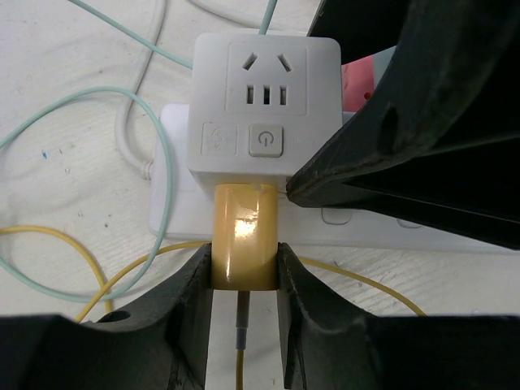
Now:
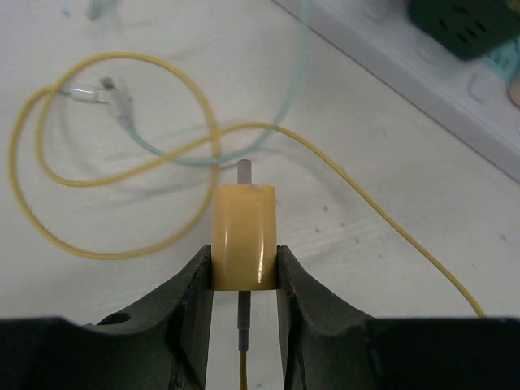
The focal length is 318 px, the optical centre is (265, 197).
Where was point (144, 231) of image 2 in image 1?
hidden
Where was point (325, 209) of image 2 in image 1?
hidden
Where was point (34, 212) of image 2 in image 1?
hidden
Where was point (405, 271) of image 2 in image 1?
hidden
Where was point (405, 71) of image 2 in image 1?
hidden
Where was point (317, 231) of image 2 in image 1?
hidden
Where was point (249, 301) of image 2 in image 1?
on the gripper
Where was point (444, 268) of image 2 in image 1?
hidden
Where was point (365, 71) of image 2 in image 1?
hidden
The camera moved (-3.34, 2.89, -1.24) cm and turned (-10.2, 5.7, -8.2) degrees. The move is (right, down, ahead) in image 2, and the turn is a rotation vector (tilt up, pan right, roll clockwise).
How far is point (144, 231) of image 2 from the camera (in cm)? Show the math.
Match in image 1: hidden, so can't triangulate
Depth by eye ~ 20.1 cm
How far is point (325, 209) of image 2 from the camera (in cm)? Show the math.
Match in image 1: hidden, so can't triangulate
Depth by eye ~ 21.7 cm
